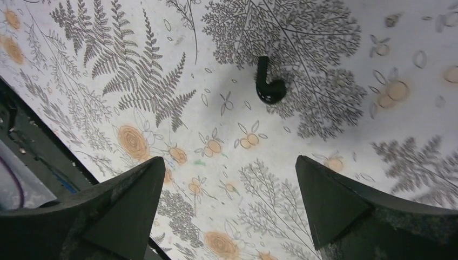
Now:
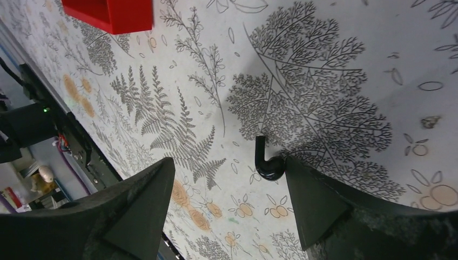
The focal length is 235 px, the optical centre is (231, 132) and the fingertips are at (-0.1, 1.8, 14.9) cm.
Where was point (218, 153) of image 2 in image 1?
[188, 84]
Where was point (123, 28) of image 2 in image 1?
out of view
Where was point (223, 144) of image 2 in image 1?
[194, 73]
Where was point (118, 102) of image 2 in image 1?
[61, 38]
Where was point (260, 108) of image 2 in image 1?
[238, 24]
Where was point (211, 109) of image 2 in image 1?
[183, 32]
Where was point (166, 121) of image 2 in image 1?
[125, 55]
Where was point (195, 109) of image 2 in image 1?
[163, 35]
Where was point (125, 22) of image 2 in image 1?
out of view
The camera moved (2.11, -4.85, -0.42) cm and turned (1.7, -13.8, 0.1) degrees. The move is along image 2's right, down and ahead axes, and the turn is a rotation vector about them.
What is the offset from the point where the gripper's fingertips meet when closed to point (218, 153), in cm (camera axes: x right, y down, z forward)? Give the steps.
Match in image 1: (188, 84)
Lens distortion: small
With the camera's turn undone = (188, 84) rotated by (-1.7, 13.8, -0.1) degrees = (245, 92)
Disparity in y = 92 - 153 = -61 px
Pixels from centre = 92 - 132 = -40 px
Depth = (focal length · move down - pixels from centre · move ahead) / disparity = (235 · (-4.85) - (-40) · (-0.42)) / (-61) = (-1139.75 - 16.8) / (-61) = -1156.55 / (-61) = 19.0 cm
Right of the camera = (x - centre x) · depth / focal length = (218 - 231) · 19.0 / 235 = -1.1 cm
Down from the camera = (y - centre y) · depth / focal length = (153 - 132) · 19.0 / 235 = 1.7 cm
From the fingertips = (right, down, depth) - fingertips = (-1.1, 1.7, 19.0) - (-0.1, 1.8, 14.9) = (-1.0, -0.1, 4.1) cm
Between the fingers? no
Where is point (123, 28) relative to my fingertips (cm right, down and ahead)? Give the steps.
Match in image 1: out of view, so can't triangulate
Depth by eye ≈ 15.5 cm
Right of the camera ≈ -7.2 cm
Down from the camera ≈ -7.0 cm
From the fingertips = (right, down, depth) - fingertips = (-7.2, -7.0, 15.5) - (-0.1, 1.8, 14.9) = (-7.1, -8.8, 0.6) cm
Between the fingers? no
